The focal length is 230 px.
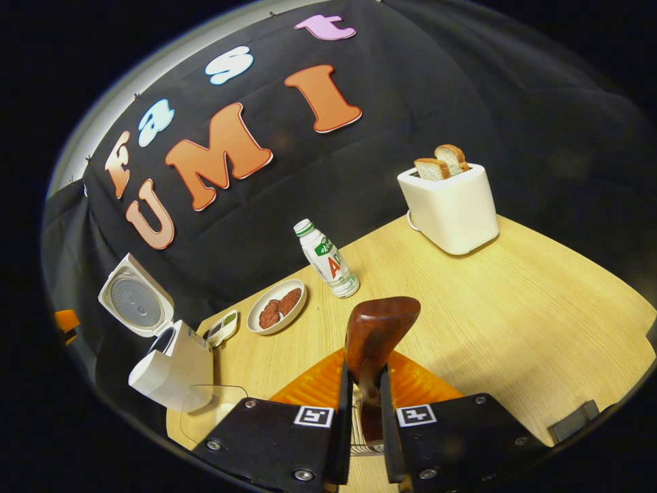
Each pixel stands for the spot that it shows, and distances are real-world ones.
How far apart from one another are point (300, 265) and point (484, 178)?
0.674 meters

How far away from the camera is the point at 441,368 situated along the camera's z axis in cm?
19.8

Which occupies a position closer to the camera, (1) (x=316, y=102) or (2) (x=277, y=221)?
(1) (x=316, y=102)

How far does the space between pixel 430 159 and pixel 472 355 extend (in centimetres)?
33.9

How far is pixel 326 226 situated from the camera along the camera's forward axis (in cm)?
73.1

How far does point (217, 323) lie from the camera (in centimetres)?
68.6

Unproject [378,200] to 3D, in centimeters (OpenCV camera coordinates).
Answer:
(15.9, -16.7, 68.0)

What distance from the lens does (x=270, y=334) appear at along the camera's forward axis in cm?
48.1

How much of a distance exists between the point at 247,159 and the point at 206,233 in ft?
1.135

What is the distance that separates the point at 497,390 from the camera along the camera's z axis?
4.90 inches

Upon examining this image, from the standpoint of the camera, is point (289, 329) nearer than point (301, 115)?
Yes

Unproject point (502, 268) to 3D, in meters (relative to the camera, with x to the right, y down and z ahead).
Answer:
(0.267, 0.039, 0.260)

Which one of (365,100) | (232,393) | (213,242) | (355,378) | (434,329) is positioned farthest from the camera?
(213,242)

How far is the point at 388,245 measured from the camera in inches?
21.39

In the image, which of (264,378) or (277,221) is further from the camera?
(277,221)

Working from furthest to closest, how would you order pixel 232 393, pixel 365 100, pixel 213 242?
pixel 213 242
pixel 365 100
pixel 232 393

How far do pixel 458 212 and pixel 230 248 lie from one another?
0.747 metres

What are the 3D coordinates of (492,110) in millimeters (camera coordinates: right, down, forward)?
(505, -521, 428)

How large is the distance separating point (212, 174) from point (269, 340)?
60.1cm

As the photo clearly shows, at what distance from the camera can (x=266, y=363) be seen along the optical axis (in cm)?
39.0

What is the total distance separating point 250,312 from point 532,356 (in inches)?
25.18

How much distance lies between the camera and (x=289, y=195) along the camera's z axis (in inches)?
26.59

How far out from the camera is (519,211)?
1.806 ft
